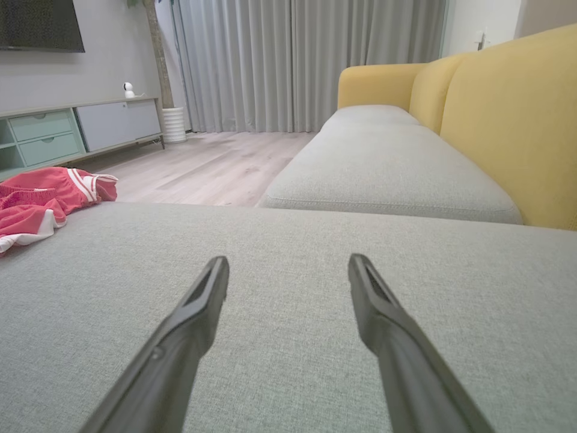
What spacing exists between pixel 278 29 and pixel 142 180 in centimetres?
247.5

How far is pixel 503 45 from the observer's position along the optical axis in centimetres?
94.9

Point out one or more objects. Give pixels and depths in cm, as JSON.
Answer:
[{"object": "low cabinet", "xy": [50, 136], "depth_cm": 193.4}, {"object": "grey sofa", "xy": [392, 174], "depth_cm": 68.3}, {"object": "wood floor", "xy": [205, 168], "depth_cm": 229.8}]

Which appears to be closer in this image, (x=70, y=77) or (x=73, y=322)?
(x=73, y=322)

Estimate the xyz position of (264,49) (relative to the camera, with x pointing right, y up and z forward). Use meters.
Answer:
(-0.277, 1.928, 3.560)

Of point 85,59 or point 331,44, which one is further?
point 331,44

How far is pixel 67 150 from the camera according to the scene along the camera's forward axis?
6.743 feet

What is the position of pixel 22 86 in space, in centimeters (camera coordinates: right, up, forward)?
(-187.7, 91.8, 205.4)

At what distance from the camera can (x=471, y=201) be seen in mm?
586

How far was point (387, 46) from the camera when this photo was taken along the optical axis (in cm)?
326.6

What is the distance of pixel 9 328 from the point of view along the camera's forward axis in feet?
0.813

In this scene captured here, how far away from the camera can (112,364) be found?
0.693 ft

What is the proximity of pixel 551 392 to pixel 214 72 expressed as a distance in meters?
4.244

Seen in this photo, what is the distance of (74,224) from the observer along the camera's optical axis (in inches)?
17.99

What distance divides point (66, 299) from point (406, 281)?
333 millimetres

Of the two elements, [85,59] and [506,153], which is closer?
[506,153]

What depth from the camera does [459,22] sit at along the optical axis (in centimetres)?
245.0

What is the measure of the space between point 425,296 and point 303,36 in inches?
148.33
